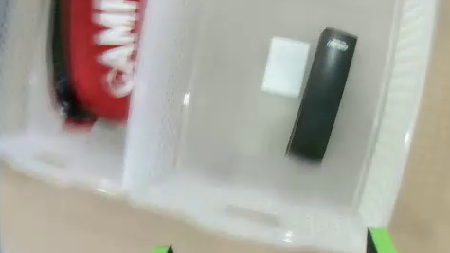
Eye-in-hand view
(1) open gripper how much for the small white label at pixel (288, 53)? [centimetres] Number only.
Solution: 3.6
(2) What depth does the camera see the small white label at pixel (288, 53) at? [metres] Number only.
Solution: 0.309
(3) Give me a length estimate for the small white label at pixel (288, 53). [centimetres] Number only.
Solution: 5.3
